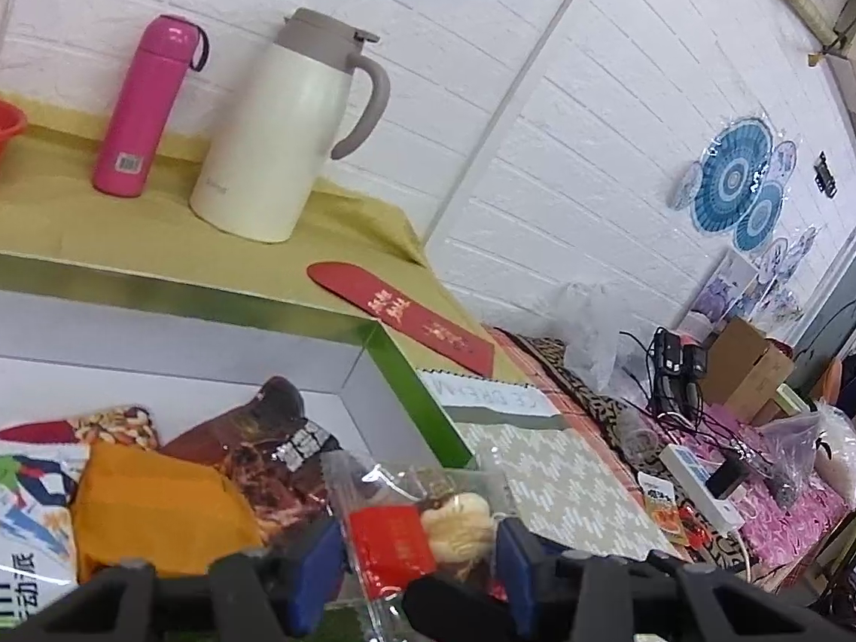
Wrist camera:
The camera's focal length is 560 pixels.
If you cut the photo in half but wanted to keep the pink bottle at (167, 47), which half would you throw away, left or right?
right
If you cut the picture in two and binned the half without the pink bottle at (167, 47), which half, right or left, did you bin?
right
